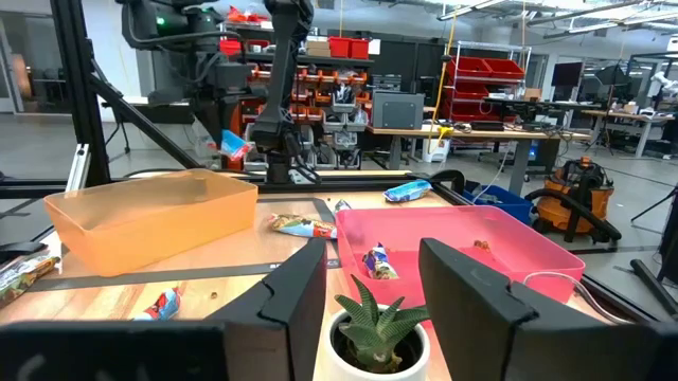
### Distance of pixel (x=395, y=334) from the lens in millimeters?
about 237 mm

### Distance of pixel (x=412, y=177) from the lens in millimeters?
about 863 mm

### Distance of pixel (x=12, y=150) from the lens in millimeters?
about 3437 mm

### Distance of pixel (x=270, y=225) from the lens in millimeters?
about 564 mm

### Distance of pixel (x=596, y=46) from the lens in millimeters?
about 5033 mm

